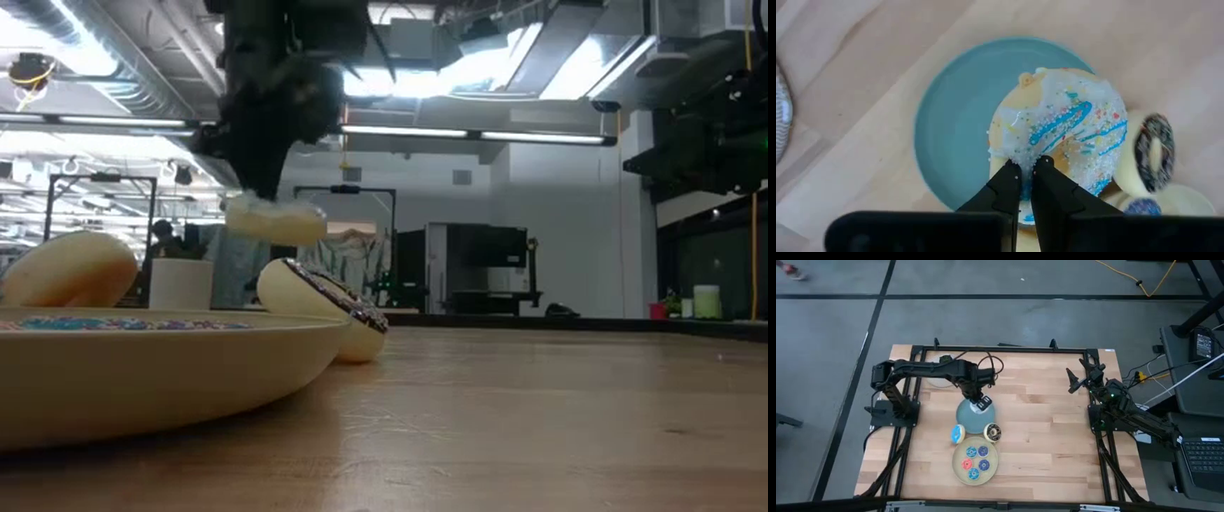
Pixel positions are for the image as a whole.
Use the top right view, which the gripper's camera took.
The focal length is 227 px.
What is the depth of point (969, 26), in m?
0.192
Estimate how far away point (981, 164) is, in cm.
22.9
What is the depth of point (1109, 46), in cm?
20.9
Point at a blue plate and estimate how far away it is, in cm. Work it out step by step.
Pixel: (951, 120)
Endpoints: (920, 172), (1045, 41)
Apparent size = sqrt((1045 - 920)**2 + (172 - 41)**2) = 181 px
True size ~ 16.3 cm
Distance from the camera = focal length * true size / apparent size = 227 * 16.3 / 181 = 20.4 cm
